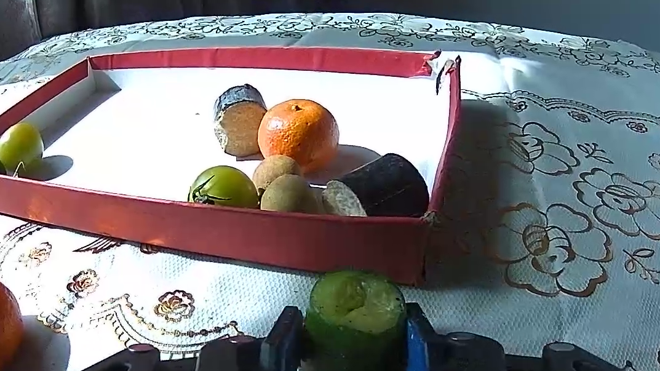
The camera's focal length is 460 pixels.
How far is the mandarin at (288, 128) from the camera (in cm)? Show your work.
Real size ≈ 4.3 cm
Opposite edges: (262, 118), (337, 147)
Size in the image = √((337 - 262)² + (147 - 118)²) = 80 px
Depth = focal length · real size / size in the image = 460 · 4.3 / 80 = 24.7 cm
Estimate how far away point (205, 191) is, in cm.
19.0
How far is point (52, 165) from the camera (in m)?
0.270
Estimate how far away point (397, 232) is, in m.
0.171
